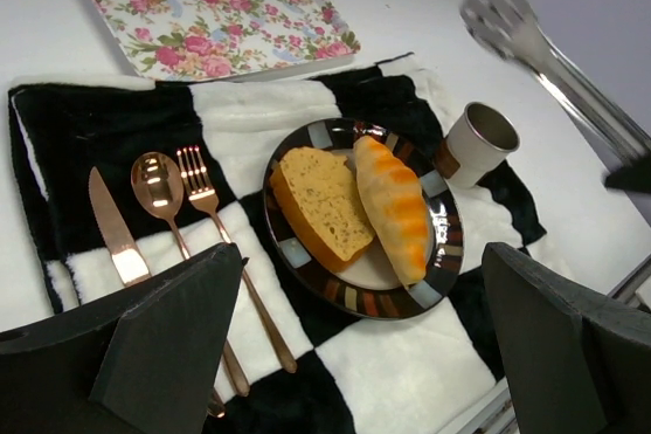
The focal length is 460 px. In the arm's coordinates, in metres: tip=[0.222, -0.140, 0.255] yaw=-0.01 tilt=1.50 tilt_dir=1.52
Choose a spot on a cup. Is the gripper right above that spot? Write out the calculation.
Cup: at (482, 139)
Spot straight below the gripper: (213, 394)
Offset right in the image ~ 0.224 m
Offset up in the image ~ 0.270 m
Image right, in the arm's axes = (cos(yaw), sin(yaw)) = (cos(-0.01), sin(-0.01)) = (1.000, -0.010)
Image up, in the arm's axes = (-sin(yaw), cos(yaw)) = (0.010, 1.000)
Move = offset right * image right + offset up * image up = 0.224 * (1.000, -0.010) + 0.270 * (0.010, 1.000) = (0.227, 0.268) m
New position = tip + move = (0.222, -0.140) + (0.227, 0.268) = (0.449, 0.128) m
Length of the move = sqrt(0.227**2 + 0.268**2) = 0.351 m
Lined up (within 0.02 m)? 0.351 >= 0.02, so no
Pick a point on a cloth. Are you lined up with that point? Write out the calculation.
Cloth: at (378, 385)
Spot straight below the gripper: (213, 394)
Offset right in the image ~ 0.135 m
Offset up in the image ~ 0.019 m
Image right, in the arm's axes = (cos(yaw), sin(yaw)) = (cos(-0.01), sin(-0.01)) = (1.000, -0.010)
Image up, in the arm's axes = (-sin(yaw), cos(yaw)) = (0.010, 1.000)
Move = offset right * image right + offset up * image up = 0.135 * (1.000, -0.010) + 0.019 * (0.010, 1.000) = (0.135, 0.018) m
New position = tip + move = (0.222, -0.140) + (0.135, 0.018) = (0.357, -0.122) m
Length of the move = sqrt(0.135**2 + 0.018**2) = 0.136 m
Lined up (within 0.02 m)? 0.136 >= 0.02, so no
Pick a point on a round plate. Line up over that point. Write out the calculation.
Round plate: at (367, 289)
Spot straight below the gripper: (213, 394)
Offset right in the image ~ 0.120 m
Offset up in the image ~ 0.101 m
Image right, in the arm's axes = (cos(yaw), sin(yaw)) = (cos(-0.01), sin(-0.01)) = (1.000, -0.010)
Image up, in the arm's axes = (-sin(yaw), cos(yaw)) = (0.010, 1.000)
Move = offset right * image right + offset up * image up = 0.120 * (1.000, -0.010) + 0.101 * (0.010, 1.000) = (0.121, 0.100) m
New position = tip + move = (0.222, -0.140) + (0.121, 0.100) = (0.343, -0.040) m
Length of the move = sqrt(0.121**2 + 0.100**2) = 0.157 m
Lined up before the move (within 0.02 m)? 0.157 >= 0.02, so no
